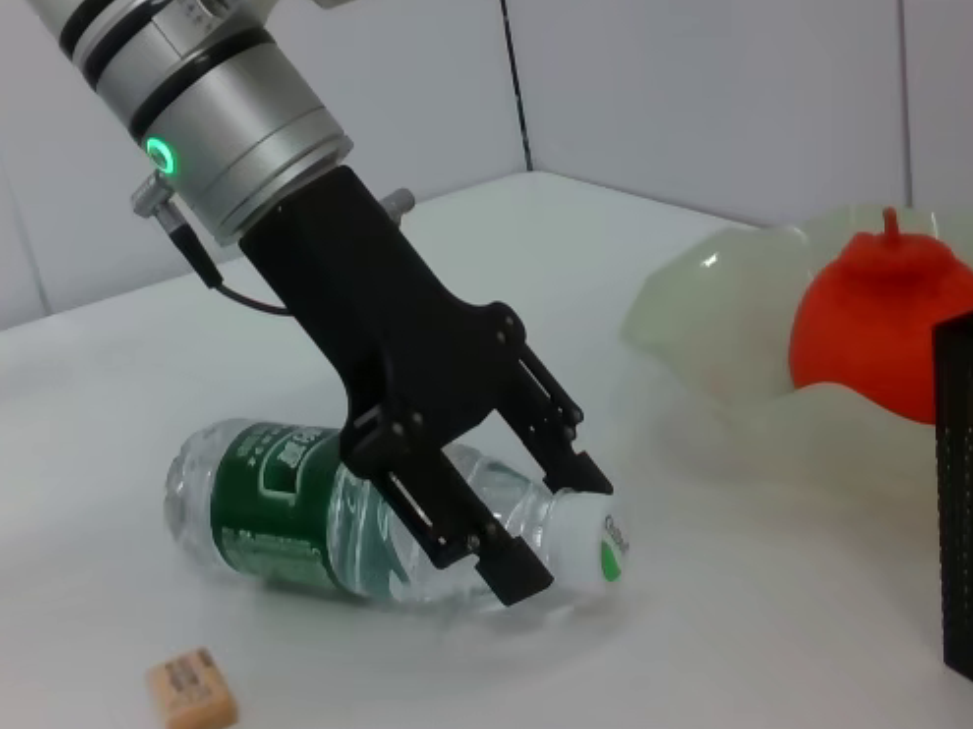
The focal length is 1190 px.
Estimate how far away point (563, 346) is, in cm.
64.0
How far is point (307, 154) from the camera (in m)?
0.357
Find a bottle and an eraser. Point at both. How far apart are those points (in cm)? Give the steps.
Bottle: pixel (262, 500), depth ≈ 43.4 cm
Eraser: pixel (195, 702), depth ≈ 39.0 cm
Gap across the image ≈ 6.0 cm
Depth gap = 43.4 - 39.0 = 4.4 cm
Straight-line distance = √(gap across the image² + depth gap²) = √(6.0² + 4.4²) = 7.4 cm
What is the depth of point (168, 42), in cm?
35.0
